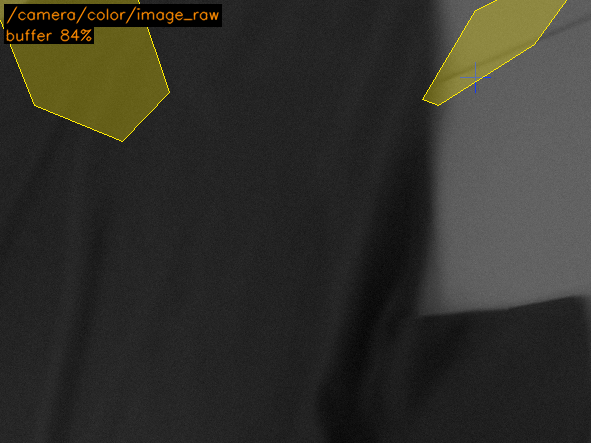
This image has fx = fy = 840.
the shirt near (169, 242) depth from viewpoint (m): 0.479
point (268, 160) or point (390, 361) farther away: point (268, 160)
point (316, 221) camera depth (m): 0.417
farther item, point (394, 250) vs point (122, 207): point (122, 207)
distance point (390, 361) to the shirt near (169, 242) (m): 0.176
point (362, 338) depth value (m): 0.362
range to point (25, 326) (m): 0.527
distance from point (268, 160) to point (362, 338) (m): 0.137
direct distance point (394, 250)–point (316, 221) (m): 0.055
